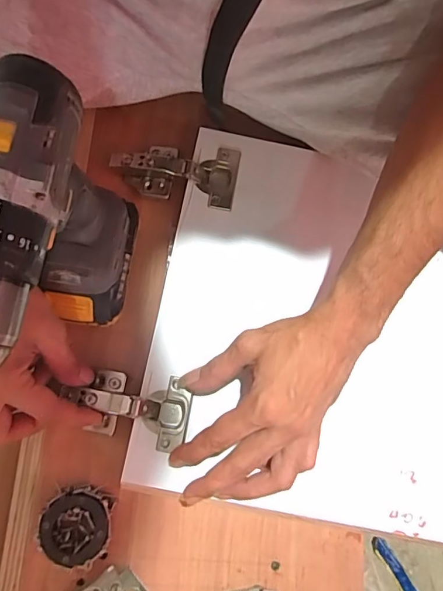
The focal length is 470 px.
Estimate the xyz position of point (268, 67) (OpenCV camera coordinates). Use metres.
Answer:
(0.040, -0.189, 0.386)

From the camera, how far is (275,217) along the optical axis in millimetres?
445

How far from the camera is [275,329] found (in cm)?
36.8

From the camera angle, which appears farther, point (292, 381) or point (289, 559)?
point (289, 559)

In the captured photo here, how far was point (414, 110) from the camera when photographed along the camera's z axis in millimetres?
346

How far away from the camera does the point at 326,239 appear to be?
438mm

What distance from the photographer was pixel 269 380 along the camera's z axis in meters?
0.35

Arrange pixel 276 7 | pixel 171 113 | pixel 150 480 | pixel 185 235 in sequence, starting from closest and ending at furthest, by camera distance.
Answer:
pixel 276 7, pixel 150 480, pixel 185 235, pixel 171 113

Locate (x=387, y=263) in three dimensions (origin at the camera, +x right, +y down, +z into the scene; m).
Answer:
(0.121, -0.023, 0.339)

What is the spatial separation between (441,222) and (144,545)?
1.135 ft

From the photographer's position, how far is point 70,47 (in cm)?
37.7

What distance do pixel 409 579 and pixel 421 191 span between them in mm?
681

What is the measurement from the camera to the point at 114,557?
0.38 m

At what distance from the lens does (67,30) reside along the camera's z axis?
14.42 inches

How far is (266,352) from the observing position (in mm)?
358

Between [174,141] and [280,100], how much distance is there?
0.12m

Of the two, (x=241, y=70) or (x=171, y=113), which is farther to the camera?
(x=171, y=113)

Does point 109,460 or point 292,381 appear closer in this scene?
point 292,381

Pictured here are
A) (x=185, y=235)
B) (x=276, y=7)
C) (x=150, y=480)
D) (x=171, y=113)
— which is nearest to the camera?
(x=276, y=7)

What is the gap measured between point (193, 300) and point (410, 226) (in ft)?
0.64

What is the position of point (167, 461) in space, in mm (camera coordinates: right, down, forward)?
(-45, 138, 393)

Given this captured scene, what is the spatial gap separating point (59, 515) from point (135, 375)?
123 millimetres

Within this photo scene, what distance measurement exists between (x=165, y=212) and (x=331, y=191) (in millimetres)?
161
